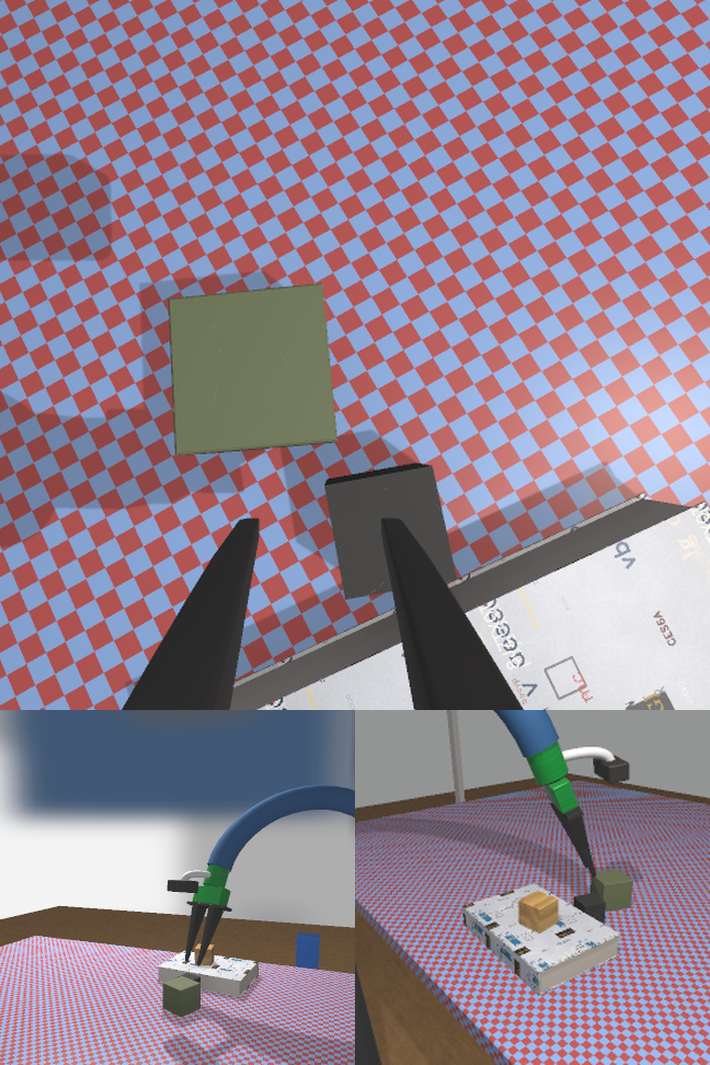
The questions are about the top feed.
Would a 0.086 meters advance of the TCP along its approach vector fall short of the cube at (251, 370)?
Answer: no
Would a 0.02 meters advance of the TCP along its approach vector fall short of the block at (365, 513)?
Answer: yes
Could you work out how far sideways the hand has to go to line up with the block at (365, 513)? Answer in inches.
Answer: 0.6 inches right
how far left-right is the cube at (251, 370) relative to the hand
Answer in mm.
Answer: 22 millimeters left
